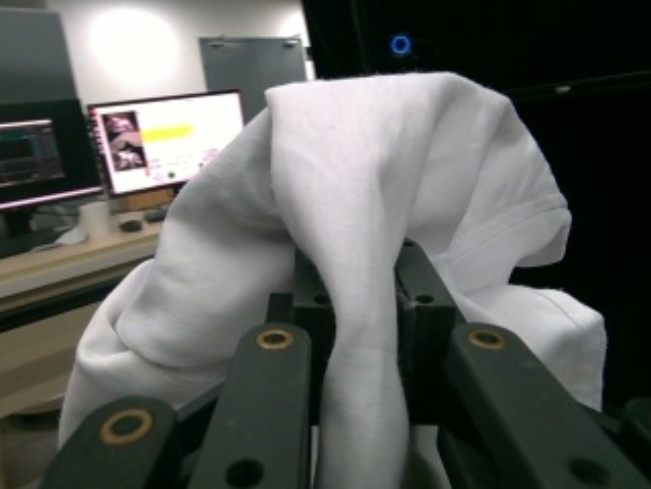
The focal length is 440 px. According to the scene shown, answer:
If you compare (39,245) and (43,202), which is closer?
(39,245)

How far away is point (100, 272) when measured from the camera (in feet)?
4.214

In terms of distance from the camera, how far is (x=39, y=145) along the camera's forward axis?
1577mm

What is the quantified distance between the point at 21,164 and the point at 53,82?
1.888 feet

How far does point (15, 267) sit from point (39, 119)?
65.7cm

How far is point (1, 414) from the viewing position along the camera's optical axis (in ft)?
3.990

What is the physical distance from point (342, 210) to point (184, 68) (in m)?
2.731

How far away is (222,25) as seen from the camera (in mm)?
2633

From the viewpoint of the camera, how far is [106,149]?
5.180 feet

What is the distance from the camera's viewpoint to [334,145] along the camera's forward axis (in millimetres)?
91

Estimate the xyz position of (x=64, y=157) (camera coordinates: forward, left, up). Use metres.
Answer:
(1.633, 1.002, 0.332)

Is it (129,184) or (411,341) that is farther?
(129,184)

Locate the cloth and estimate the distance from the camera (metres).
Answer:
[365, 253], 0.083 metres

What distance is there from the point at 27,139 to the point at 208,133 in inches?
26.43

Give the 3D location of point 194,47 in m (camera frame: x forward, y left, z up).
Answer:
(2.525, 0.768, 1.147)

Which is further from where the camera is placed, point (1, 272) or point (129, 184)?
point (129, 184)

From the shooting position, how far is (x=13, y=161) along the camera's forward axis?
1.530 m

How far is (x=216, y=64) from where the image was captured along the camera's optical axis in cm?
261.9
